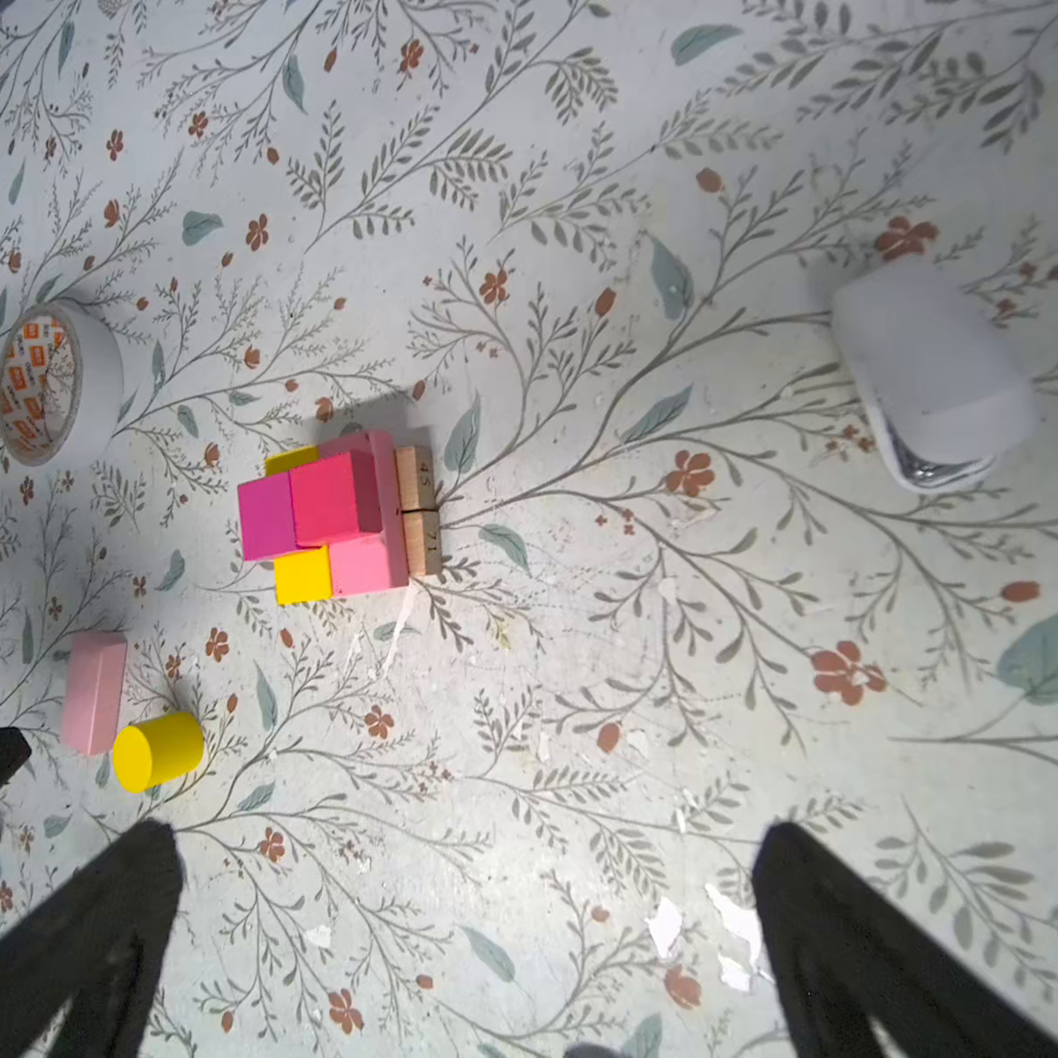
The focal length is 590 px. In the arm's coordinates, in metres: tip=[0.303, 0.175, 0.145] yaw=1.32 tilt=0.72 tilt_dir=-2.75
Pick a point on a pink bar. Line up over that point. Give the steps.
Pink bar: pixel (95, 648)
Where the gripper would land: (635, 695)
Gap right in the image ≈ -0.292 m
Gap up in the image ≈ 0.003 m
Image right, in the arm's axes = (cos(yaw), sin(yaw)) = (cos(1.32), sin(1.32)) = (0.248, 0.969)
Image up, in the arm's axes = (-sin(yaw), cos(yaw)) = (-0.969, 0.248)
Move = gap right * image right + gap up * image up = -0.292 * (0.248, 0.969) + 0.003 * (-0.969, 0.248) = (-0.075, -0.282) m
Target = tip + move = (0.303, 0.175) + (-0.075, -0.282) = (0.228, -0.107) m
Length of the move = sqrt((-0.075)^2 + (-0.282)^2) = 0.292 m
Lined up before the move (within 0.02 m)? 0.292 >= 0.02, so no
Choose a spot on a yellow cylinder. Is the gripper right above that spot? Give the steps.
Yellow cylinder: pixel (154, 755)
Where the gripper would land: (635, 695)
Gap right in the image ≈ -0.224 m
Gap up in the image ≈ -0.041 m
Image right, in the arm's axes = (cos(yaw), sin(yaw)) = (cos(1.32), sin(1.32)) = (0.248, 0.969)
Image up, in the arm's axes = (-sin(yaw), cos(yaw)) = (-0.969, 0.248)
Move = gap right * image right + gap up * image up = -0.224 * (0.248, 0.969) + (-0.041) * (-0.969, 0.248) = (-0.016, -0.227) m
Target = tip + move = (0.303, 0.175) + (-0.016, -0.227) = (0.287, -0.052) m
Length of the move = sqrt((-0.016)^2 + (-0.227)^2) = 0.228 m
Lined up (within 0.02 m)? 0.228 >= 0.02, so no
